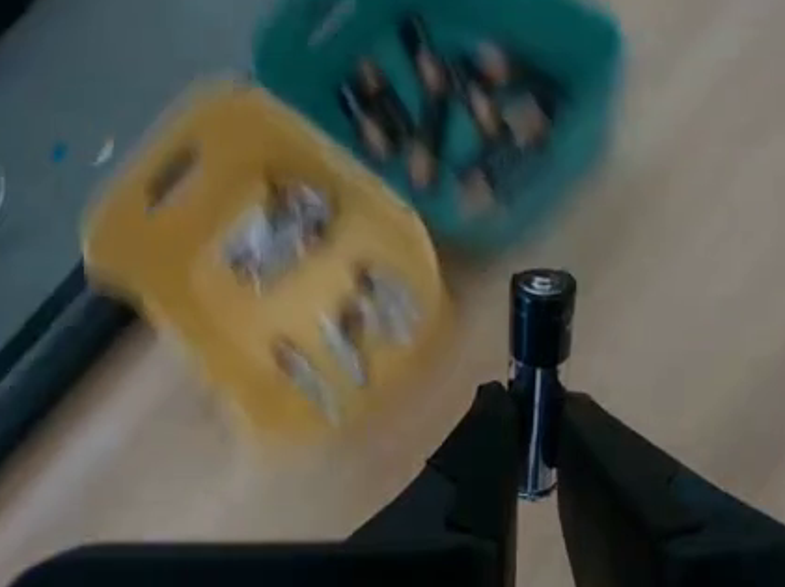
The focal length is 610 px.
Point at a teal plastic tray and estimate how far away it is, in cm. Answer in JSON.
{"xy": [506, 6], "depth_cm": 25.9}
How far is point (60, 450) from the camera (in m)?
0.299
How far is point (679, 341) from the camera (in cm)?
23.5
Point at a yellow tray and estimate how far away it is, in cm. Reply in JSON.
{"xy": [230, 144], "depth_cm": 28.8}
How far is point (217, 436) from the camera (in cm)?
27.7
